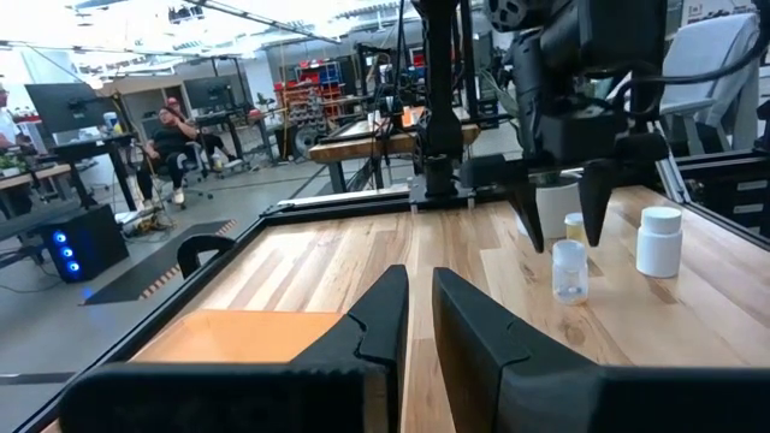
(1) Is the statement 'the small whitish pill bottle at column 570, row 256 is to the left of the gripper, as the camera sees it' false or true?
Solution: false
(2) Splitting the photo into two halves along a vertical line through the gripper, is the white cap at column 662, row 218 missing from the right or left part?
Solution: left
